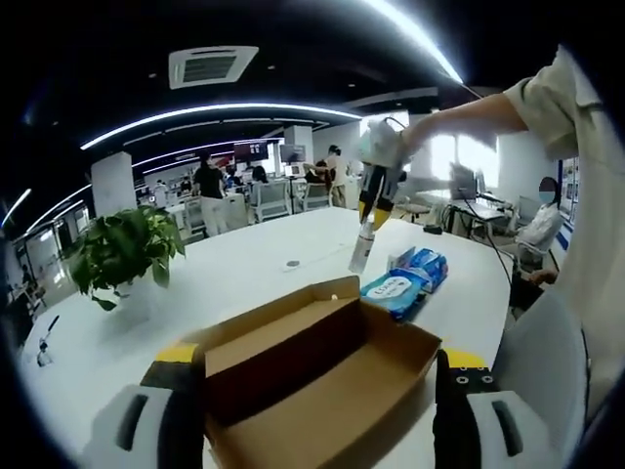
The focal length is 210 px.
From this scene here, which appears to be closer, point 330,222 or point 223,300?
point 223,300

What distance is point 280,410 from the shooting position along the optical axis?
226 millimetres

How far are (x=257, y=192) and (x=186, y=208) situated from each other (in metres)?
1.128

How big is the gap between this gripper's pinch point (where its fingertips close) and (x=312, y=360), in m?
0.197

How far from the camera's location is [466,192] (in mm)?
992

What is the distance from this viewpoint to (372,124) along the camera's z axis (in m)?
0.277

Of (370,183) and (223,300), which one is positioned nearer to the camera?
(370,183)

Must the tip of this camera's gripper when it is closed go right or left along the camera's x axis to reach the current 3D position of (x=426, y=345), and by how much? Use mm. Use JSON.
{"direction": "right", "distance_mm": 146}

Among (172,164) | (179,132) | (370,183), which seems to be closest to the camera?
(370,183)

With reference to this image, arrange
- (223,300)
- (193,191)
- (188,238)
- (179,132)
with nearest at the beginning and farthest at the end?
(223,300) < (193,191) < (188,238) < (179,132)

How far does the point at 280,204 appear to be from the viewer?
2.839 m

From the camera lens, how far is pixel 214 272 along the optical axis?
2.052 feet

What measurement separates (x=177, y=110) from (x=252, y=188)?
2516 mm

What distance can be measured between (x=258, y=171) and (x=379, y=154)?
2.701 metres

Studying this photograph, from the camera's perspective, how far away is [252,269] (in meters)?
0.634

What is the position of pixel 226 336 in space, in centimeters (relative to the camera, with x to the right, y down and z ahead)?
(-18.2, 15.4, 33.9)

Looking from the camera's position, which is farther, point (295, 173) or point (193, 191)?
point (295, 173)

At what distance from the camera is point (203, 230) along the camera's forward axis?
272.7 centimetres

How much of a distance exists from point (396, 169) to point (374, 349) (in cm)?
31.4

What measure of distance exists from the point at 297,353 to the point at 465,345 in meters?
0.310

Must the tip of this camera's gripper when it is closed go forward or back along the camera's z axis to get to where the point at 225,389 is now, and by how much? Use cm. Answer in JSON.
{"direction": "forward", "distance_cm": 7.6}

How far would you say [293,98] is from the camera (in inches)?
141.23

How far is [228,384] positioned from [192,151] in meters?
6.926

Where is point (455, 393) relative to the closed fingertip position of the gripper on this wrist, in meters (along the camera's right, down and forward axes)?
(0.057, 0.006, -0.068)

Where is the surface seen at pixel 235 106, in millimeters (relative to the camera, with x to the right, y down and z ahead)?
(-1827, -3130, 3235)

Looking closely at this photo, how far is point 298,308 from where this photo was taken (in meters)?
0.431

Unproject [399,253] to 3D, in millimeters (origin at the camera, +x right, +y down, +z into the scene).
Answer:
(212, -4, 536)
